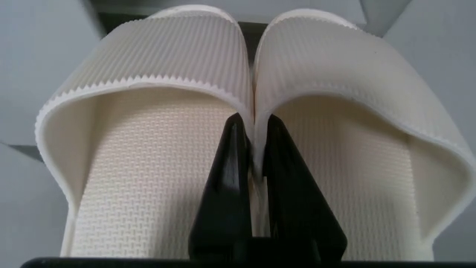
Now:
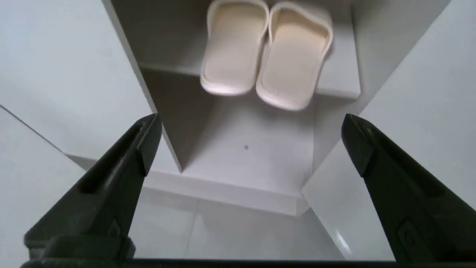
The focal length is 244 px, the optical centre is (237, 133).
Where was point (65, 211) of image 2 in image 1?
on the gripper
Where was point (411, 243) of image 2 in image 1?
on the gripper
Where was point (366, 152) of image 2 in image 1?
on the gripper
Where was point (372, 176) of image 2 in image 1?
on the gripper
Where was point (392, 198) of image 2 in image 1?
on the gripper
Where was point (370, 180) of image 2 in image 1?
on the gripper
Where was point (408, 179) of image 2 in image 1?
on the gripper
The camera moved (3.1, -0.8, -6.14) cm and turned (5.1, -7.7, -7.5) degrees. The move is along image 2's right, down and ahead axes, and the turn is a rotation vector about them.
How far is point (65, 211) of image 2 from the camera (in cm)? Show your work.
Same point in image 1: it moves with the camera, so can't triangulate
Depth: about 6.8 cm
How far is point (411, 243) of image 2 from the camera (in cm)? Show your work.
Same point in image 1: it moves with the camera, so can't triangulate
Depth: about 8.0 cm
